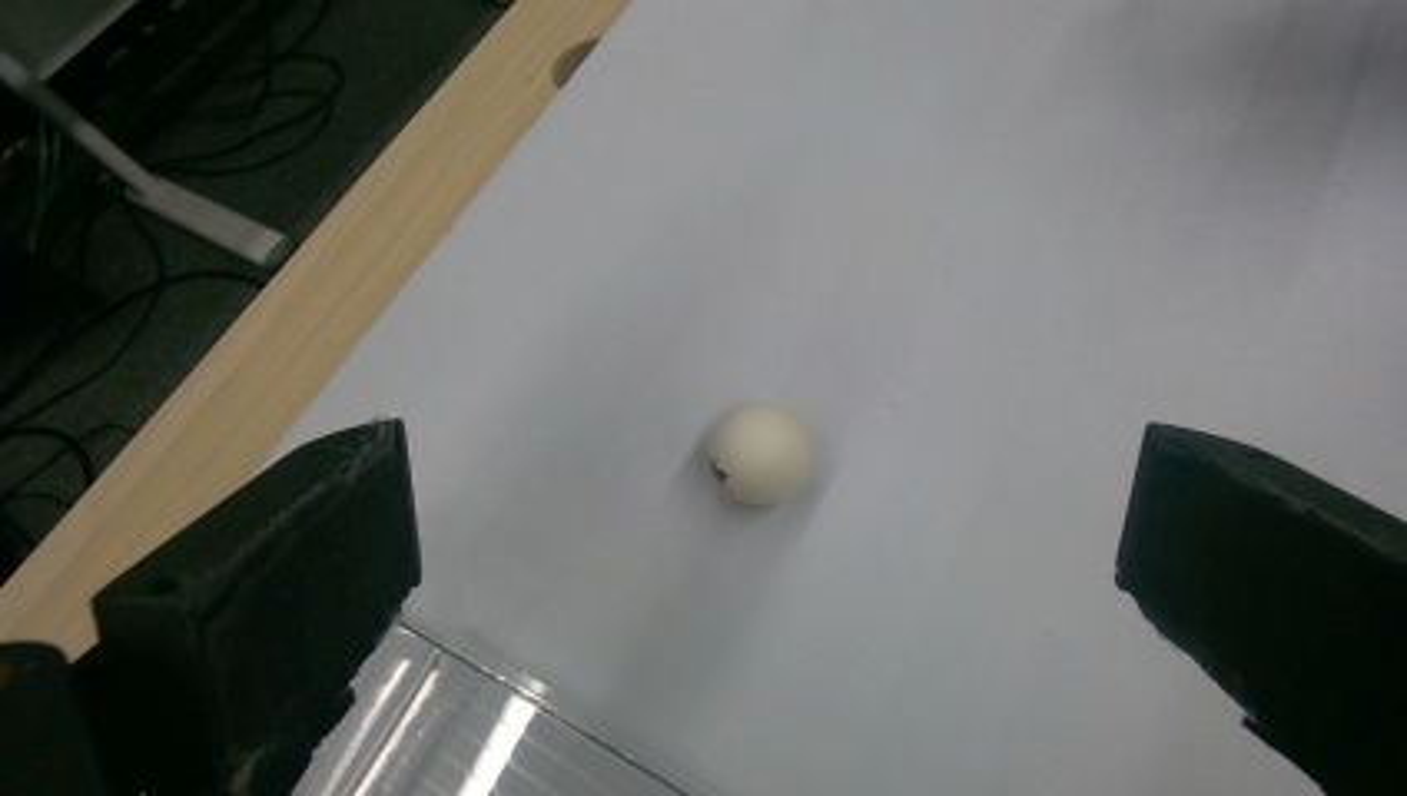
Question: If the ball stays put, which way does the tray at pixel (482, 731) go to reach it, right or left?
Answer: right

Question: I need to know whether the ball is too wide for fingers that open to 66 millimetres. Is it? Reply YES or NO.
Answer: NO

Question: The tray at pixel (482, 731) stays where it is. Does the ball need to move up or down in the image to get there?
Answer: down

